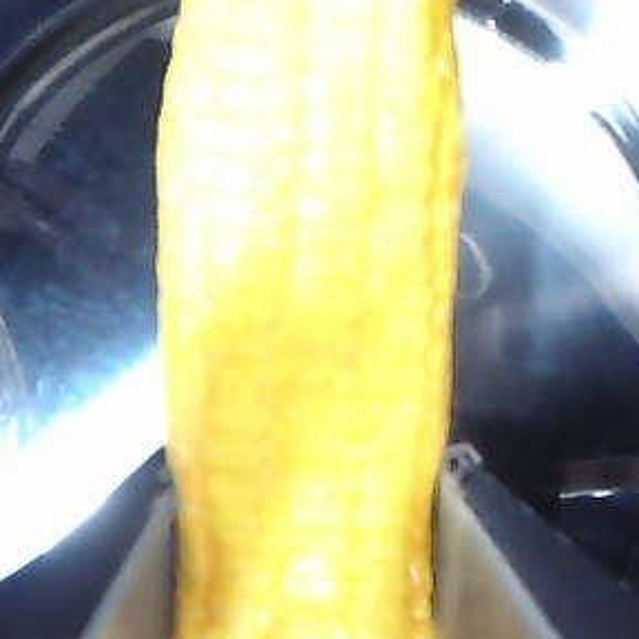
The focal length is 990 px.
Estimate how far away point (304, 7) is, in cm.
11.0
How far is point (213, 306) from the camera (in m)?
0.111
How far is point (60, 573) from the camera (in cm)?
9.1
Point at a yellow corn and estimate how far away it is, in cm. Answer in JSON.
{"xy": [308, 127], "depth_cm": 10.9}
